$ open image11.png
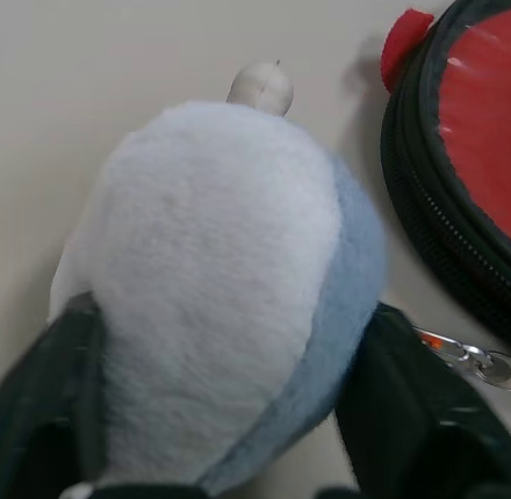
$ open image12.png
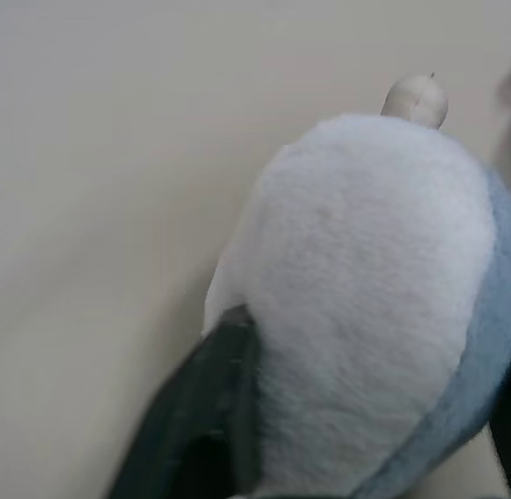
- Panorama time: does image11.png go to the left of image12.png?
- No.
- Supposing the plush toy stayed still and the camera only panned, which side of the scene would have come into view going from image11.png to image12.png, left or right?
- Left.
